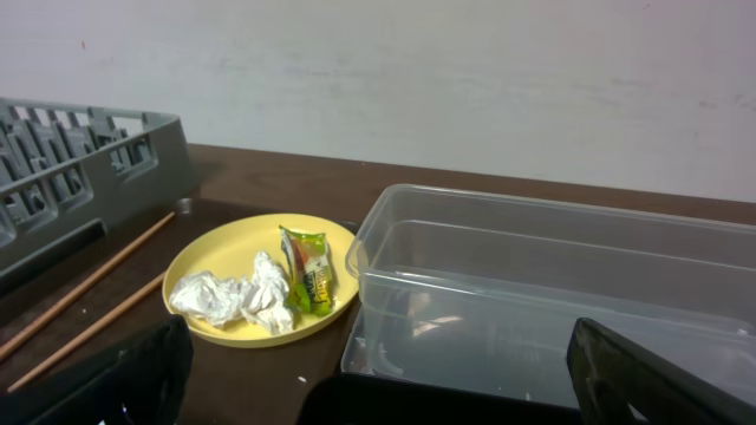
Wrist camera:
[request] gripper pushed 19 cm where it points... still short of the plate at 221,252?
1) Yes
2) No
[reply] 1)
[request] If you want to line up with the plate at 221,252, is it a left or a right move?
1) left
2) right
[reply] 1)
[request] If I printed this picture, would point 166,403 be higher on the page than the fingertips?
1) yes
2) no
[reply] 2)
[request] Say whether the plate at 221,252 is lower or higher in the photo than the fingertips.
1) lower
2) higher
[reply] 2)
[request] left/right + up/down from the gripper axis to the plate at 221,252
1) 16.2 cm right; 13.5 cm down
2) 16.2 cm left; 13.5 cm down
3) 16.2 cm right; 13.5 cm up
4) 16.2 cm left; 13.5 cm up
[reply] 2)
